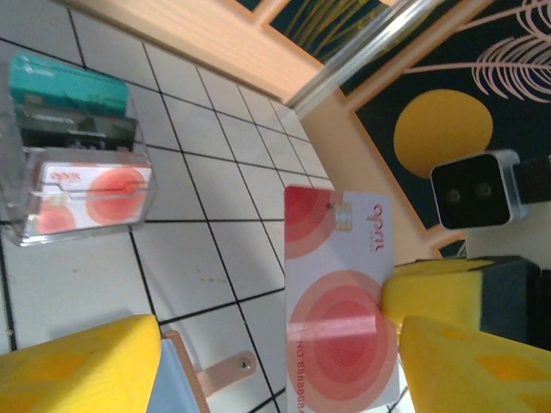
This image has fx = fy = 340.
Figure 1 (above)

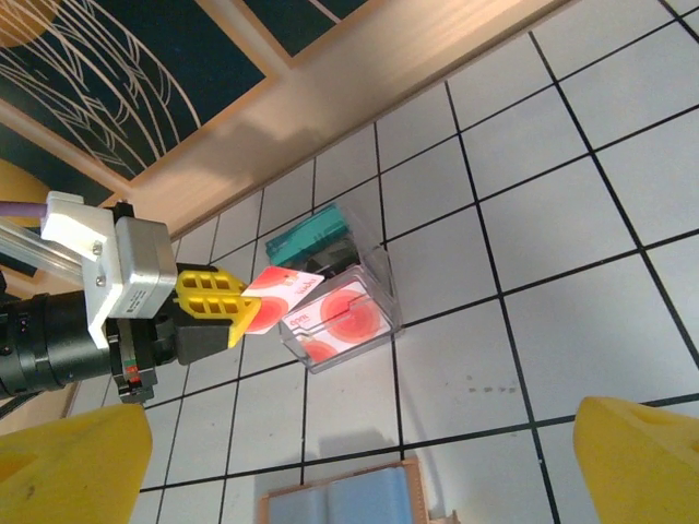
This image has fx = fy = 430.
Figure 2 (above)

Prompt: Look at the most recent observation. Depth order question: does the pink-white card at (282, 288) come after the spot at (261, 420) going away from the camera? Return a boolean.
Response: false

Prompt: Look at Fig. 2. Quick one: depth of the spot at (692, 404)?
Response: It's 23.9 centimeters away.

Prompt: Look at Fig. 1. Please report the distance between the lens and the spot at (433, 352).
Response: It's roughly 7.6 centimeters from the lens.

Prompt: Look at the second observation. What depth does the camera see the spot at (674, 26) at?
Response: The camera is 36.0 centimeters from the spot at (674, 26).

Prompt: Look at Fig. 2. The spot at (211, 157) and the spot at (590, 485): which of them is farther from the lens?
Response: The spot at (211, 157), it's more distant.

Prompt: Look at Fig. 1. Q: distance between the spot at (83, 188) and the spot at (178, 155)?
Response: It comes to 17.5 centimeters.

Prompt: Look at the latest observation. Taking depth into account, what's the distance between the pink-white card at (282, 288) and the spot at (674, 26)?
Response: I'd say 39.2 centimeters.

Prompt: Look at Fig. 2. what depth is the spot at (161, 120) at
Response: About 60.2 centimeters.

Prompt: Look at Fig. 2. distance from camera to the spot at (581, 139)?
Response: 36.2 centimeters.

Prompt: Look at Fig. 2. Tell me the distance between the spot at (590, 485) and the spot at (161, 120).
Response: I'd say 65.2 centimeters.

